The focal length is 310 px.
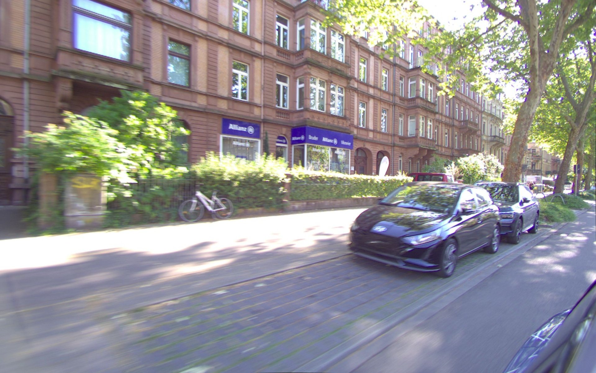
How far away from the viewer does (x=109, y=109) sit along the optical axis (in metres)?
10.4

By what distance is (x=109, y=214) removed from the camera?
7.88 metres

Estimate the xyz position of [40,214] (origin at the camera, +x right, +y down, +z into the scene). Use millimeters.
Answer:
(-5888, 713, 7150)

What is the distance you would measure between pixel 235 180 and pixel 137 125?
3395 millimetres

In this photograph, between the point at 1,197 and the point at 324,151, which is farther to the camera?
the point at 324,151

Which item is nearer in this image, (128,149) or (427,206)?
(427,206)

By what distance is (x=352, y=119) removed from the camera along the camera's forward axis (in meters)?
24.7

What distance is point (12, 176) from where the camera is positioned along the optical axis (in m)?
11.4

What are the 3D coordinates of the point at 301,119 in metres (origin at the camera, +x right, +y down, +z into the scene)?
(0.49, -3.93, 19.83)

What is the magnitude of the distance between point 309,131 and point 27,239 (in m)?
15.1

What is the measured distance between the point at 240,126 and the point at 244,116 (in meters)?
0.56

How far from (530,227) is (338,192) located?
7.13 meters

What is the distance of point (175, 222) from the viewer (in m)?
8.95

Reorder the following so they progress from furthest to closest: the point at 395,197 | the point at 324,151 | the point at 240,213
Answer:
the point at 324,151 → the point at 240,213 → the point at 395,197

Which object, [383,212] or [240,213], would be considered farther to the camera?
[240,213]

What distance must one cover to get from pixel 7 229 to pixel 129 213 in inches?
103

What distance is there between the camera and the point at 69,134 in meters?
7.32

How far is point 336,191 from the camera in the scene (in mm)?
14278

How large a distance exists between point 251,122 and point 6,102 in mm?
10636

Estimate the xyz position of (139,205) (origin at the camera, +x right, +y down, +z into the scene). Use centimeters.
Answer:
(-439, 61, 878)

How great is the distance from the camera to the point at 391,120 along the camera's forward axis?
29370mm

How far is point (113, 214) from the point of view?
8.05m

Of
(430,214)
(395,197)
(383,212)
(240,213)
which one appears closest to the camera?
(430,214)
